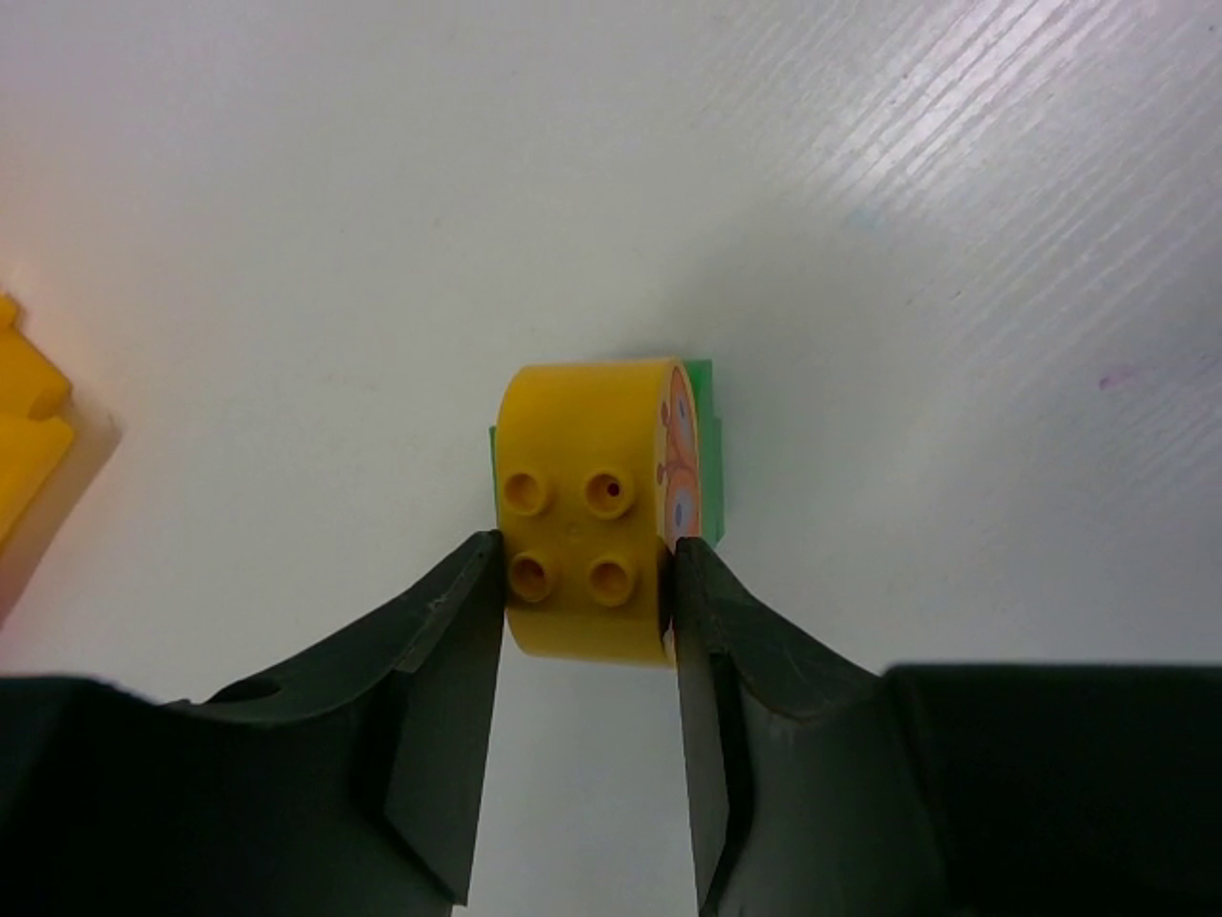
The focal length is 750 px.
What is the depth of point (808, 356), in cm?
18.4
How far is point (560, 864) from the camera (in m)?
0.26
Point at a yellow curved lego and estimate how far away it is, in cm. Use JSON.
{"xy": [596, 438], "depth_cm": 13.7}
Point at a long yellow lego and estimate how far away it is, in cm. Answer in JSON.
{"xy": [35, 438], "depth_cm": 22.3}
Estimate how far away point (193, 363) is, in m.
0.23
